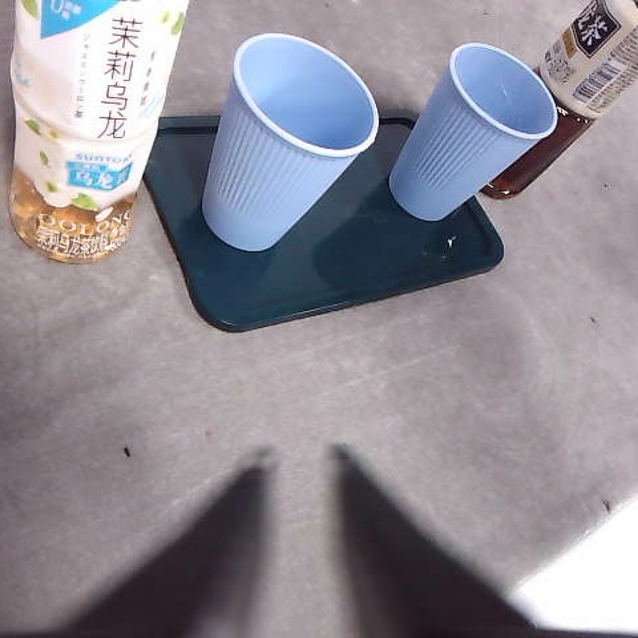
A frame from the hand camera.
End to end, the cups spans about 0.12 m.
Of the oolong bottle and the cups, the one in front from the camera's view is the oolong bottle.
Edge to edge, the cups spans 0.08 m.
